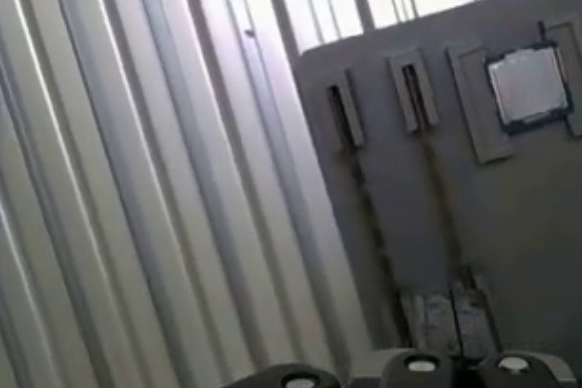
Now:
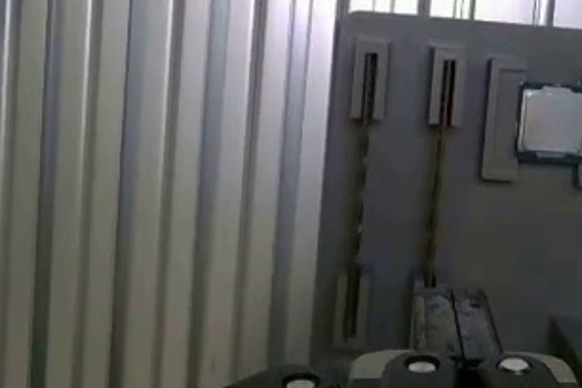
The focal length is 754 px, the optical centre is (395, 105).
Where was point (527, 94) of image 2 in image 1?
[493, 68]
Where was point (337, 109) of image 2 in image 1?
[322, 148]
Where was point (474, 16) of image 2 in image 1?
[418, 13]
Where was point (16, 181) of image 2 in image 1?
[54, 323]
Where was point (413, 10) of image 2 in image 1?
[358, 29]
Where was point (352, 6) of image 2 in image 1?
[301, 47]
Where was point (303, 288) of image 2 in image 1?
[354, 324]
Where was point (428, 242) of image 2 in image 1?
[453, 240]
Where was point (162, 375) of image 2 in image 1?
out of view
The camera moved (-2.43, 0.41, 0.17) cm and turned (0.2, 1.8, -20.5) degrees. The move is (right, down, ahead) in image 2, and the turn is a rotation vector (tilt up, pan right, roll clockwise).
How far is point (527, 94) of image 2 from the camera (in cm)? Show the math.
Match in image 1: (493, 68)
Lens distortion: small
With the camera's turn undone = (493, 68) rotated by (-0.2, -1.8, 20.5) degrees = (476, 103)
Disparity in x = 476 - 527 = -51 px
Pixels from centre = 476 - 395 = 81 px
Depth = (focal length * move right - pixels from centre * move ahead) / disparity = (754 * (-2.43) - 81 * 0.17) / (-51) = (-1832.22 - 13.77) / (-51) = -1845.99 / (-51) = 36.2 cm
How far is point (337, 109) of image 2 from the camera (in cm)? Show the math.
Match in image 1: (322, 148)
Lens distortion: small
With the camera's turn undone = (322, 148) rotated by (-0.2, -1.8, 20.5) degrees = (288, 118)
Disparity in x = 288 - 337 = -49 px
Pixels from centre = 288 - 395 = -107 px
Depth = (focal length * move right - pixels from centre * move ahead) / disparity = (754 * (-2.43) - (-107) * 0.17) / (-49) = (-1832.22 - (-18.19)) / (-49) = -1814.03 / (-49) = 37.0 cm
